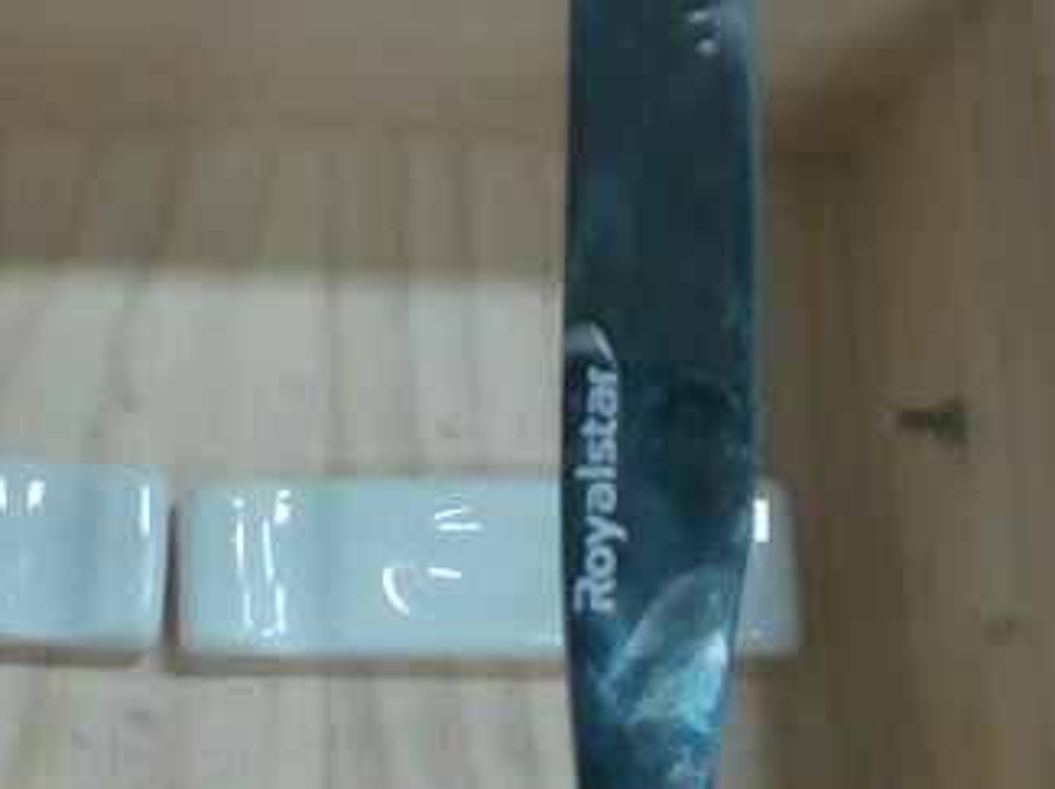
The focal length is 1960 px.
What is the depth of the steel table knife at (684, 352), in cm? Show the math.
Physical size ≈ 1.7 cm
Edges: (566, 352), (761, 352)
Size in pixels = 761 - 566 = 195 px
Depth = focal length · physical size / size in pixels = 1960 · 1.7 / 195 = 17.1 cm
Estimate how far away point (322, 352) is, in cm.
37.8
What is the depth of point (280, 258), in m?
0.38
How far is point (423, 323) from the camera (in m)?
0.38
